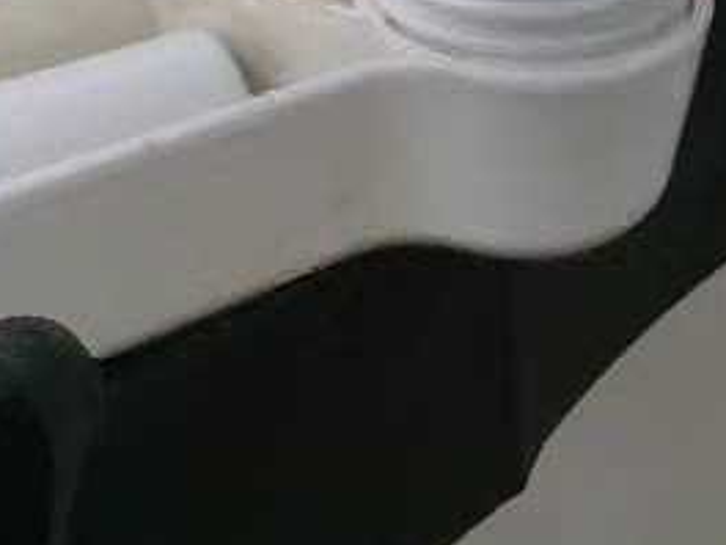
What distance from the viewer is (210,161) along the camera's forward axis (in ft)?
0.56

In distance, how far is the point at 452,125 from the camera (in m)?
0.18

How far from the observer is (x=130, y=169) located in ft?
0.54

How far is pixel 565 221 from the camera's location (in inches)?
7.78

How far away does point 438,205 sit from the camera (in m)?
0.20

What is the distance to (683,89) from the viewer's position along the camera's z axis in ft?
0.62

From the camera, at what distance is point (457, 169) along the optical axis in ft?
0.62

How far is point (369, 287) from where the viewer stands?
0.710 feet
